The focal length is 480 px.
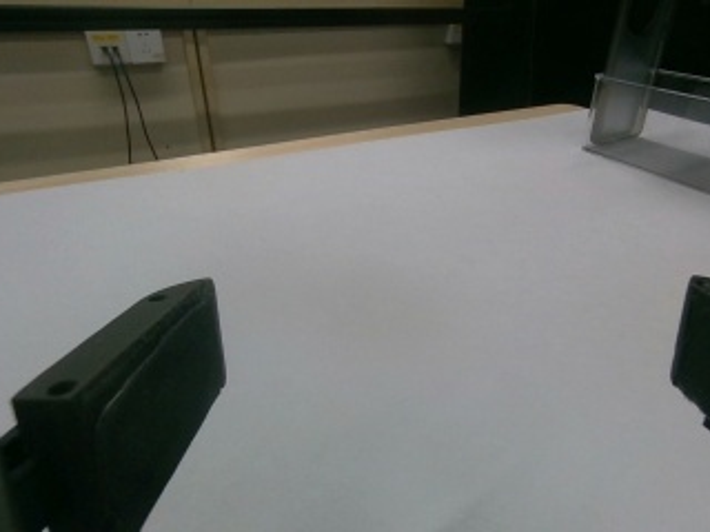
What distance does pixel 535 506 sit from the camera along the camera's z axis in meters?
0.156

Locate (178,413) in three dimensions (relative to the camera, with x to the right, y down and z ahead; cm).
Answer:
(-2.8, 2.4, 8.1)

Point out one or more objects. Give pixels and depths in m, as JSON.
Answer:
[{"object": "case", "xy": [626, 78], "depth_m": 0.447}]

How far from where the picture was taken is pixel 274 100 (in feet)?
5.111

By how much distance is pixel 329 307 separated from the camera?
25.4 cm

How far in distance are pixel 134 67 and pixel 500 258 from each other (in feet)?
4.365

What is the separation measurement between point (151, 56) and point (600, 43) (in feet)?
3.913

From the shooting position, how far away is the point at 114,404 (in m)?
0.064

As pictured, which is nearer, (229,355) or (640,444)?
(640,444)

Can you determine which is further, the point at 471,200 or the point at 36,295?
the point at 471,200

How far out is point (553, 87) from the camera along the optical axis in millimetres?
1423

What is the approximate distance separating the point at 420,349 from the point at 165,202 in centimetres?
23.4

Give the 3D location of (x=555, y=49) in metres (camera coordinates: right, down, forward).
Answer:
(0.598, -0.644, 1.378)

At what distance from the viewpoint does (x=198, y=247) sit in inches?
12.21

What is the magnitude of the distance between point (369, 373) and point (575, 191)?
27.1 cm

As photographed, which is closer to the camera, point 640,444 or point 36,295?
point 640,444

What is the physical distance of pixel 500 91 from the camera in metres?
1.484

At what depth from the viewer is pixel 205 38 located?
1377 mm
